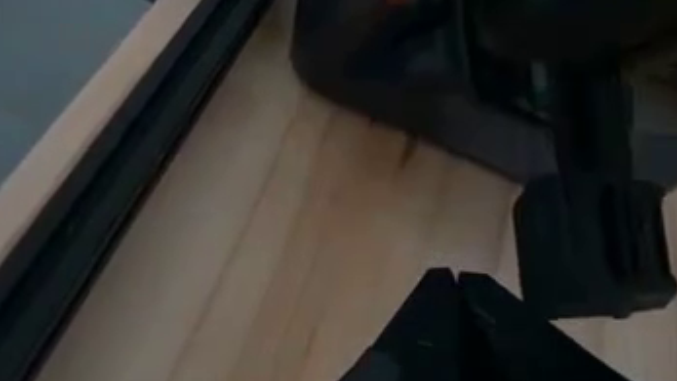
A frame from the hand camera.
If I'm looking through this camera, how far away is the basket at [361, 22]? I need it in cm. Roughly 23.3 cm from the viewpoint.
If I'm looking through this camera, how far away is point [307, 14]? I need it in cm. Roughly 26.0 cm from the viewpoint.
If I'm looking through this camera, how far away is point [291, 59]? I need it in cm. Roughly 27.8 cm from the viewpoint.
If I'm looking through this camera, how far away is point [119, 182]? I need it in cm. Roughly 21.4 cm from the viewpoint.
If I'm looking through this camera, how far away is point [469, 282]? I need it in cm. Roughly 9.9 cm from the viewpoint.
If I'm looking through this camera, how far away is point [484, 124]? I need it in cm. Roughly 25.4 cm from the viewpoint.
